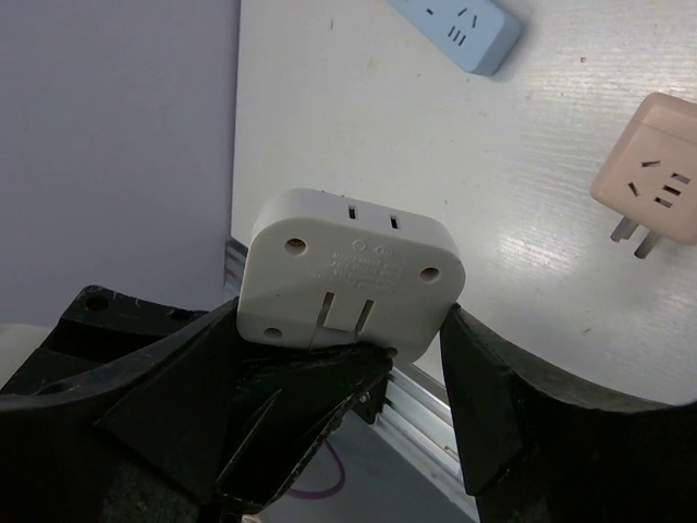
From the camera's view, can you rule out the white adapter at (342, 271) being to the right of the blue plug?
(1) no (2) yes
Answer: (2) yes
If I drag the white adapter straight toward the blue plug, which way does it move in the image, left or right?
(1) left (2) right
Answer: (2) right
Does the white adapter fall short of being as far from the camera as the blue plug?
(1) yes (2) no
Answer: (1) yes
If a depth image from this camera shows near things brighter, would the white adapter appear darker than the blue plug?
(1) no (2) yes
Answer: (1) no
